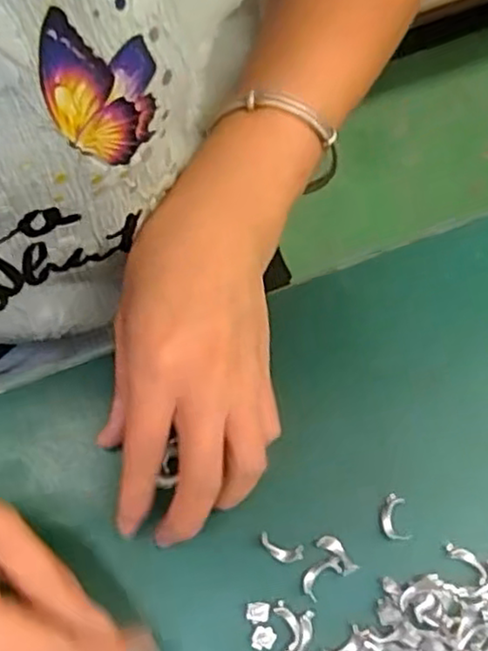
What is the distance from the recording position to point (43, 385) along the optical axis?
0.32 m

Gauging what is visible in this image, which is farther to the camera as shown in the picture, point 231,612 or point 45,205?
point 231,612

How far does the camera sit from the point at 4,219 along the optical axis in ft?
0.80

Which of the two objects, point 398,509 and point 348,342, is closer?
point 398,509

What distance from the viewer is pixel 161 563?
0.938 ft

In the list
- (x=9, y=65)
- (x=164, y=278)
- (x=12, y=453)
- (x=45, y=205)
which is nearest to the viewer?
(x=9, y=65)

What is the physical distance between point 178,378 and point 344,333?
97mm

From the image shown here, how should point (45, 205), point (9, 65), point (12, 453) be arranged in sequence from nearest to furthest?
point (9, 65) < point (45, 205) < point (12, 453)

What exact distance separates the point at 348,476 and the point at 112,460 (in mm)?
107

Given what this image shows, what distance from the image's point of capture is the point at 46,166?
22.4cm

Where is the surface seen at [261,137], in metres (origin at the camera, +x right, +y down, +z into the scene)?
(0.007, -0.081, 0.305)

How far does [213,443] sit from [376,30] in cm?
20.9

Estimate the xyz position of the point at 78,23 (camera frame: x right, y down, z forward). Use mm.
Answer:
(-47, -85, 198)

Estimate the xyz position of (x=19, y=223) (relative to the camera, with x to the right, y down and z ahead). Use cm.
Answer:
(-8.3, -3.7, 25.0)

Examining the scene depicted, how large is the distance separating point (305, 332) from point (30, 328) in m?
0.13

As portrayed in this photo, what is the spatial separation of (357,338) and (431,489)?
76 millimetres

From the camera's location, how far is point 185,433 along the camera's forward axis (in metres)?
0.26

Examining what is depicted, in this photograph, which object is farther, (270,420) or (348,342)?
(348,342)

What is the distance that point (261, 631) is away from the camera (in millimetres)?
272

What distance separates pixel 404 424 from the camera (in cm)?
30.8

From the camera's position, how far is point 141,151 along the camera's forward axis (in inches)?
9.56

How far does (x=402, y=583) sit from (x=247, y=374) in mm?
110

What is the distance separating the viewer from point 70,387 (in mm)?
319
